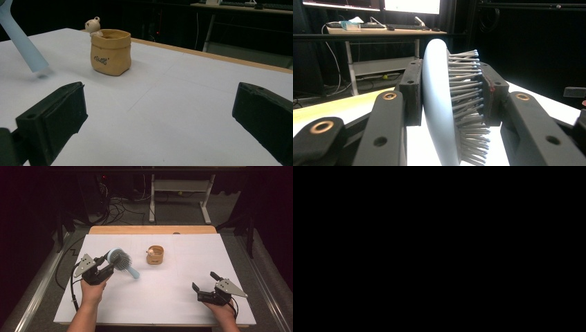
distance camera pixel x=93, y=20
272 millimetres.
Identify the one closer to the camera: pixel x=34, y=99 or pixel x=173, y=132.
Pixel x=173, y=132.
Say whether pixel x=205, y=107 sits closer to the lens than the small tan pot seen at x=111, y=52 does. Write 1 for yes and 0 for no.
1
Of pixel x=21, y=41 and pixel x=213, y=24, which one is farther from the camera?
Pixel x=213, y=24.
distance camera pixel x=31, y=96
240 millimetres.
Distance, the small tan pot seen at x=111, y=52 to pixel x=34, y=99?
146 millimetres.
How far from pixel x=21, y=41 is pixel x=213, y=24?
1640 millimetres.
